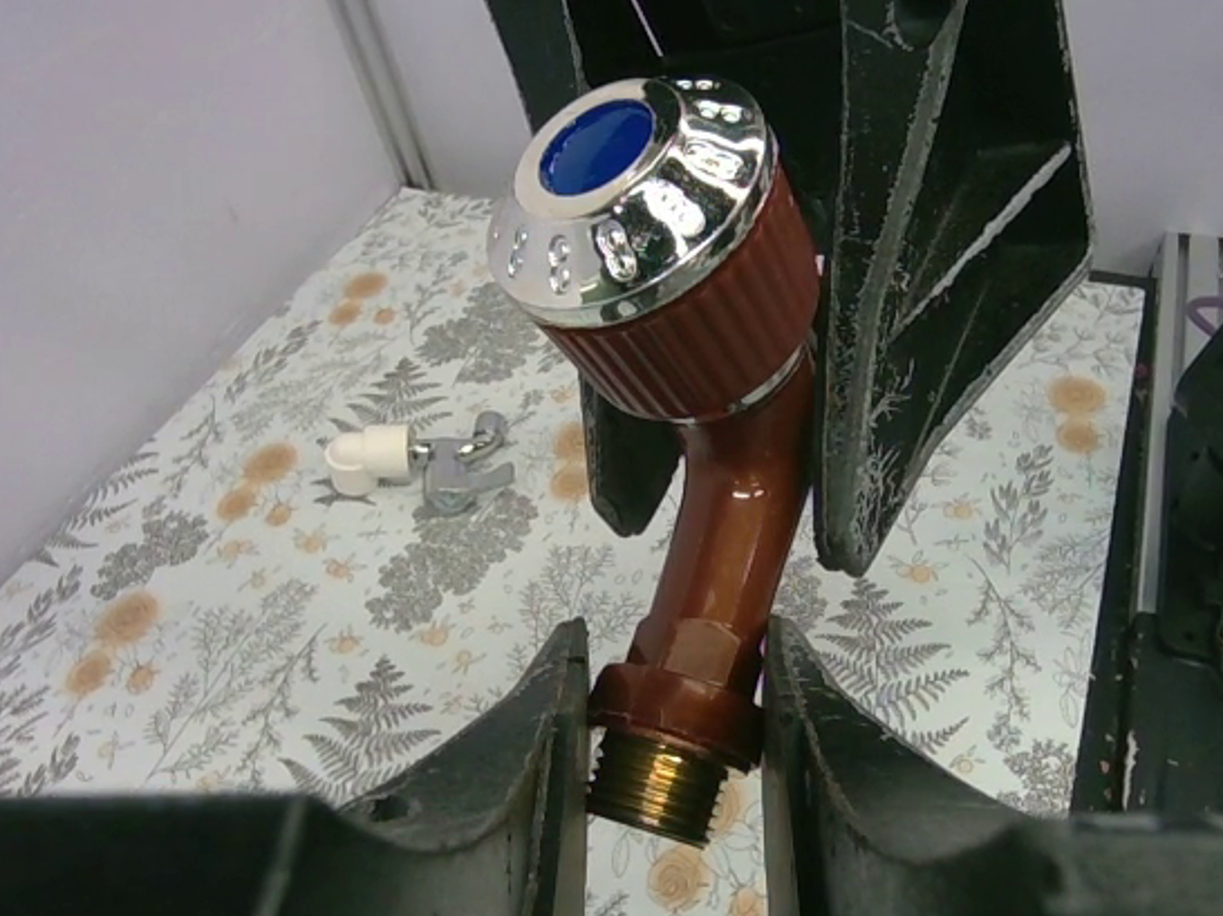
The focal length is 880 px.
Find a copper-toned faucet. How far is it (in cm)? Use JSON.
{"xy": [650, 238], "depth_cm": 9.8}
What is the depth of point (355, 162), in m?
0.852
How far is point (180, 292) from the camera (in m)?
0.706
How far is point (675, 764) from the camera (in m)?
0.122
